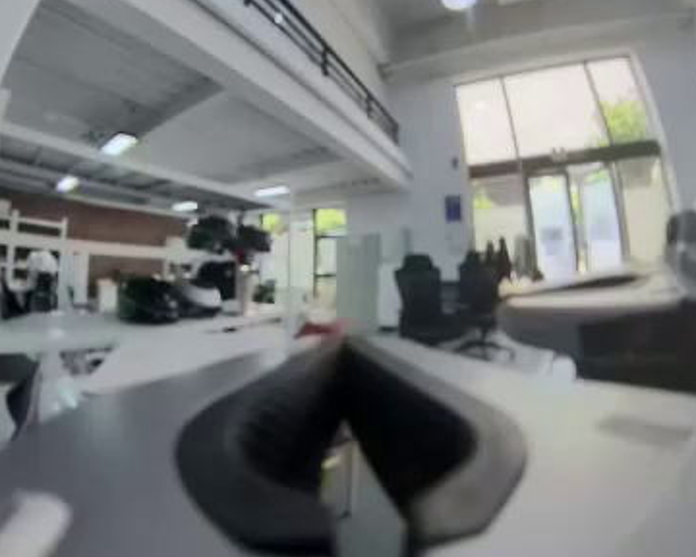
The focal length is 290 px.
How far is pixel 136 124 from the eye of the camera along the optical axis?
7.839 feet

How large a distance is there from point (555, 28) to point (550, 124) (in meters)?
1.538

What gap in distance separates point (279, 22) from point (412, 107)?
3195 millimetres

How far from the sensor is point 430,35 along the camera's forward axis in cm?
379.2

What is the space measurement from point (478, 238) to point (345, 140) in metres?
2.774

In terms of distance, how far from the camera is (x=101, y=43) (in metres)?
1.182

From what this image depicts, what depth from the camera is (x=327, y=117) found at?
97.17 inches

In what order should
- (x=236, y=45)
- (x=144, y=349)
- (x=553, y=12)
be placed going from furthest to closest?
(x=553, y=12) > (x=236, y=45) > (x=144, y=349)

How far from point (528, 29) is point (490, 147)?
6.603ft

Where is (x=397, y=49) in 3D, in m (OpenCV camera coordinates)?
(0.935, -3.978, 4.046)

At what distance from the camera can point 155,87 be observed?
1.842 meters

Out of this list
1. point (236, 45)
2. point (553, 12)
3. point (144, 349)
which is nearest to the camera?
point (144, 349)

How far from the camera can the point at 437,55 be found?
3718mm

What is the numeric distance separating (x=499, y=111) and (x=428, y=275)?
3.385m

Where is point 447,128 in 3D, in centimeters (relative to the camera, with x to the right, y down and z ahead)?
(172.1, -243.4, 429.1)

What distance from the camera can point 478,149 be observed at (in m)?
4.215

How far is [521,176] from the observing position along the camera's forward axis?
401.4 centimetres

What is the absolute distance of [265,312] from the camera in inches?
82.35

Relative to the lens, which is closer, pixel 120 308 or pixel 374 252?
pixel 120 308

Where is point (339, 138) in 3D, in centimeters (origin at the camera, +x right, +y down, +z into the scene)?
(-8.4, -139.8, 268.4)

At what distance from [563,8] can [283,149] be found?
493.0 cm

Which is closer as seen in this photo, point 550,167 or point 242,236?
point 242,236

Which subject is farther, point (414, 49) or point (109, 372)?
point (414, 49)
